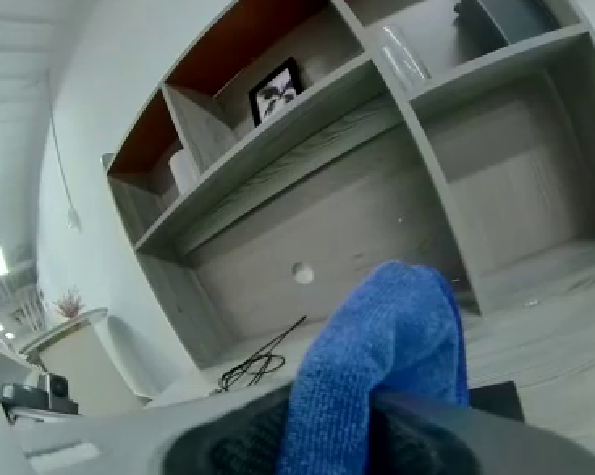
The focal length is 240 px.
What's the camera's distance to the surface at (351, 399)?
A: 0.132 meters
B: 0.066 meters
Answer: B
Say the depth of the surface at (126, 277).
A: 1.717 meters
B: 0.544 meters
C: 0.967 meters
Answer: C
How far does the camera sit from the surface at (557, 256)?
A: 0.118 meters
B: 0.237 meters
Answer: B
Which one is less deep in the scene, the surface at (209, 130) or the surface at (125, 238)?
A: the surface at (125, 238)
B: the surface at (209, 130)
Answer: B
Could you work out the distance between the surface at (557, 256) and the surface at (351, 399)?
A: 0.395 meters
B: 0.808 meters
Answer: A
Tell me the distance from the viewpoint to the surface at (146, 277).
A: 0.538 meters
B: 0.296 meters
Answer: A
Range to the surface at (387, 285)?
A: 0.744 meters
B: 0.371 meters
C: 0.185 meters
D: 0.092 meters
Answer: D
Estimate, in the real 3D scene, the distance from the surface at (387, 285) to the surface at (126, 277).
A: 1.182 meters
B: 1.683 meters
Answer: A
